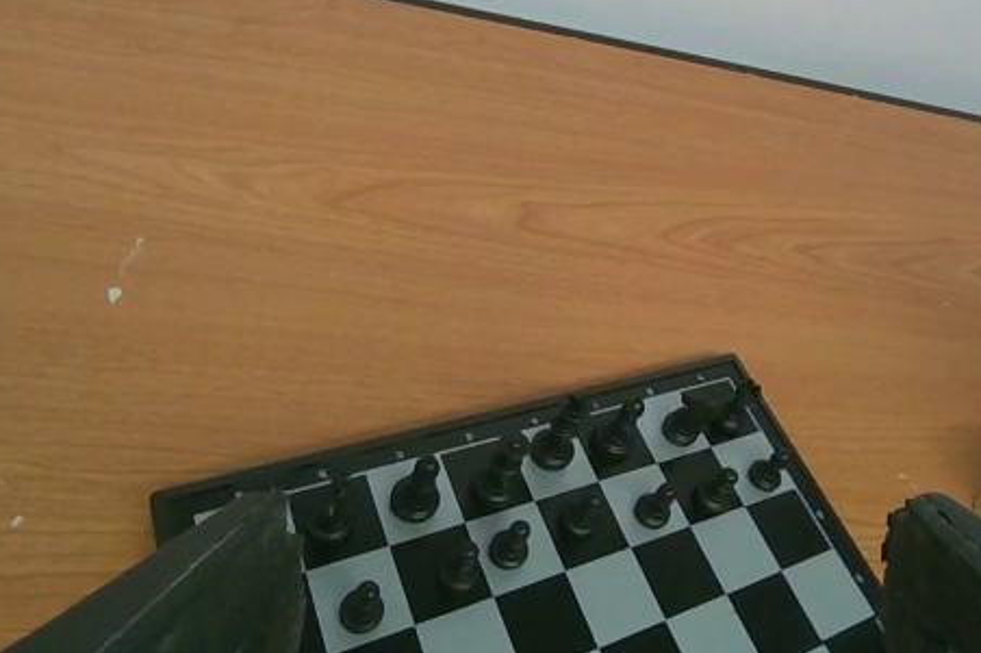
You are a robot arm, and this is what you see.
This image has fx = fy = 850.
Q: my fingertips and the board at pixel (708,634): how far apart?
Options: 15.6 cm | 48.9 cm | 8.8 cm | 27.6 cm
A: 27.6 cm
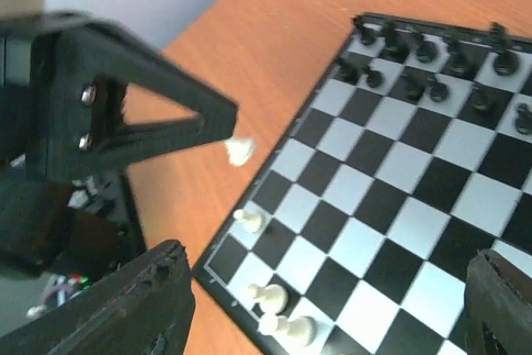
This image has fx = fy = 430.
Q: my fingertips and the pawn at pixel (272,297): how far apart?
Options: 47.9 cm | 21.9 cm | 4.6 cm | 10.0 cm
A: 21.9 cm
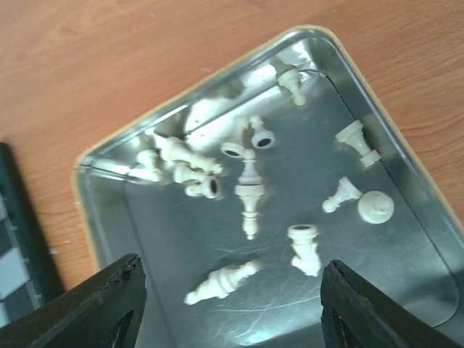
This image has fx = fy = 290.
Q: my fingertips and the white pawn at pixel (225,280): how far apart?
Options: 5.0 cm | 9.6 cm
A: 9.6 cm
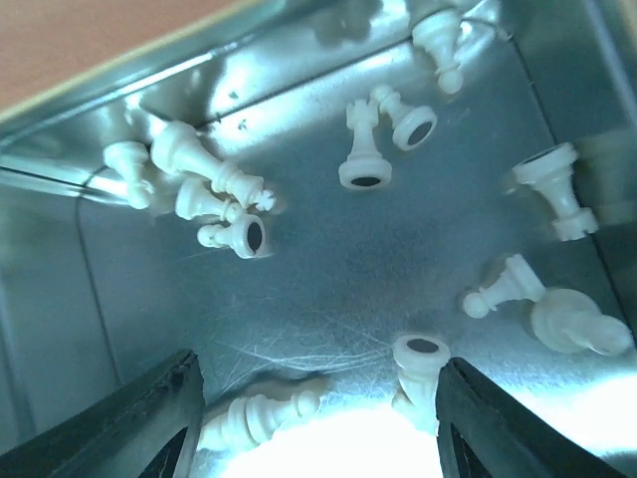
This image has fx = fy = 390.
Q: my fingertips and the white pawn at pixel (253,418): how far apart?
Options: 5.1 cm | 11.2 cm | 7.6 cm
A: 5.1 cm
